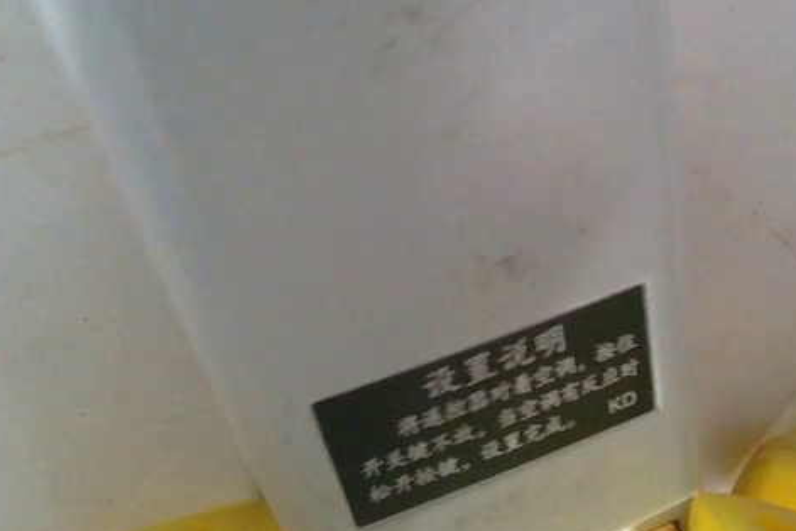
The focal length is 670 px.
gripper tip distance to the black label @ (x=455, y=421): 0.030 m.
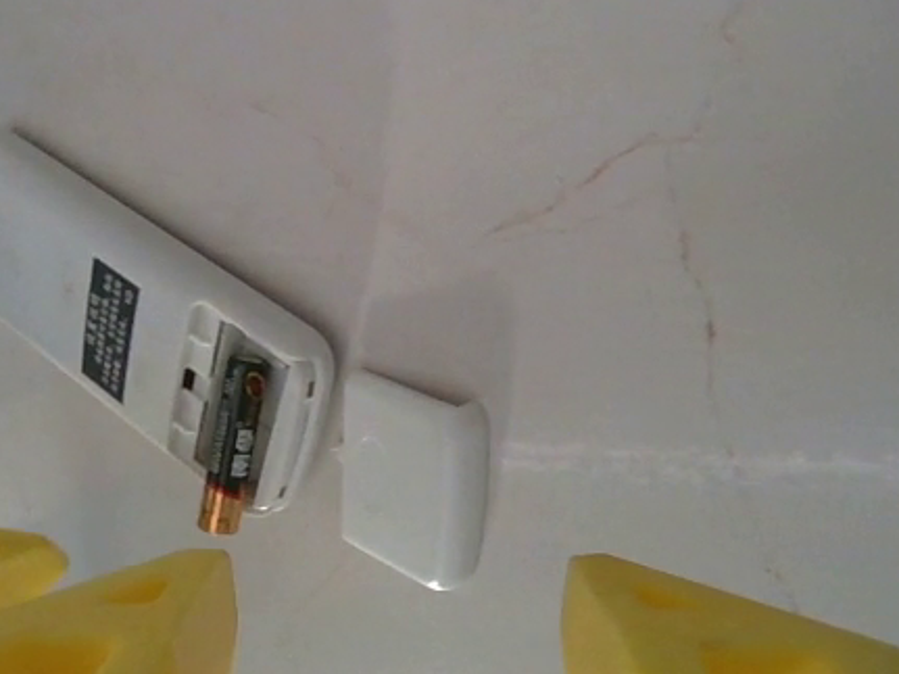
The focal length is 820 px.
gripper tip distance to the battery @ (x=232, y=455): 0.109 m.
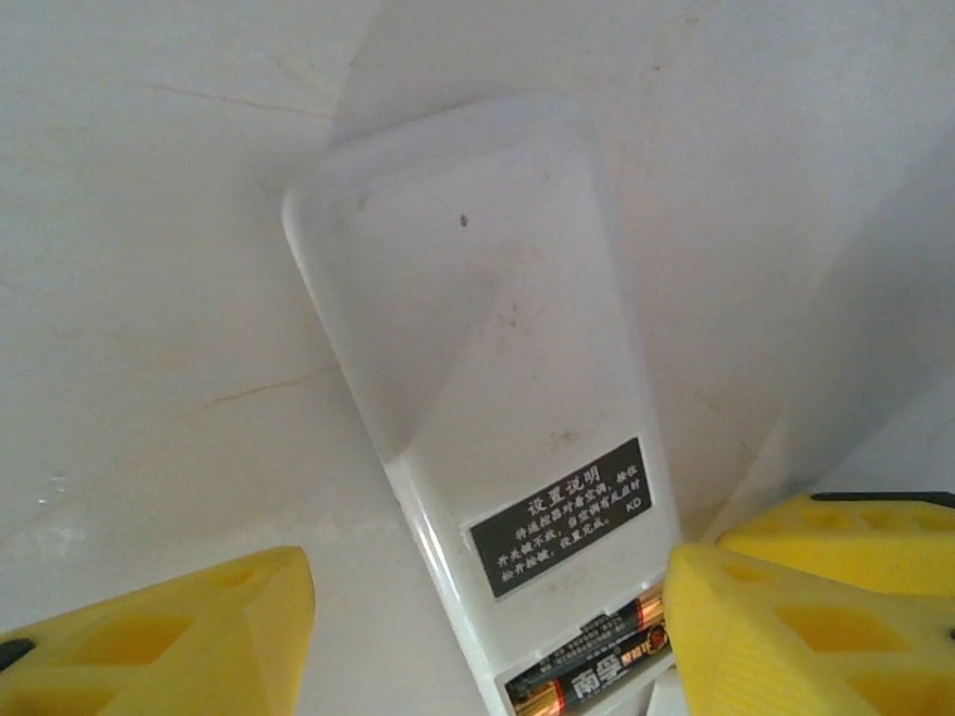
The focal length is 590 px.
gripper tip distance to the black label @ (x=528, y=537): 0.016 m.
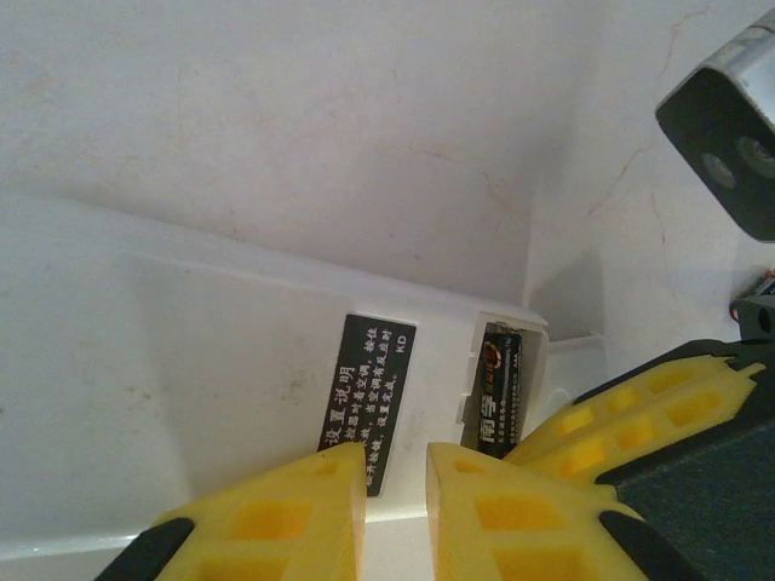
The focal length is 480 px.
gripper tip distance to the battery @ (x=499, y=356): 0.044 m.
